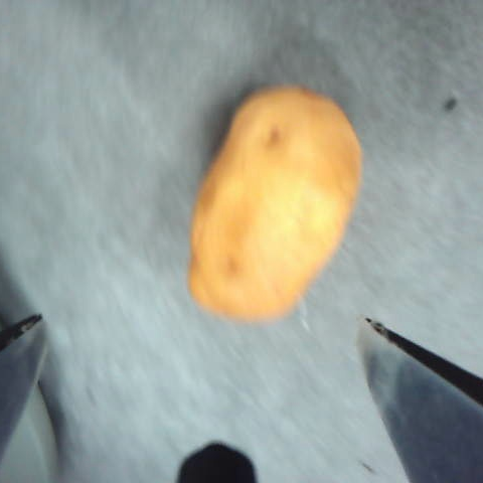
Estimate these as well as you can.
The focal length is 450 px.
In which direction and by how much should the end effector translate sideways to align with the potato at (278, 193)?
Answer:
Right: 2.4 cm
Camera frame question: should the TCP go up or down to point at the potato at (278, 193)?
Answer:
Up
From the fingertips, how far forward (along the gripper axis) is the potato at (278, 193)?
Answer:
~4.0 cm
